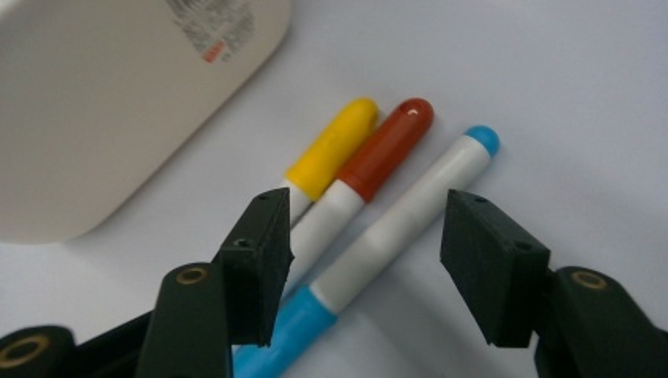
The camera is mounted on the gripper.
Operator: Can I get the width of the red cap located at (367, 169)?
Robot: approximately 1.5 cm
Operator: What is the maximum extent of the red cap located at (367, 169)?
Robot: approximately 4.5 cm
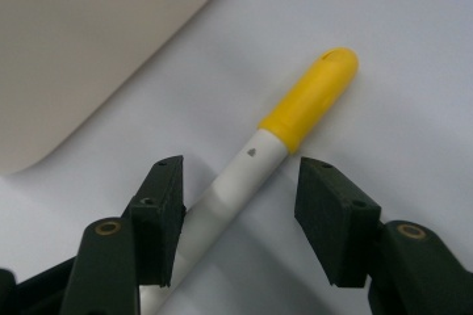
Operator: Can I get the width of the yellow-capped marker located at (293, 118)?
Robot: approximately 1.5 cm
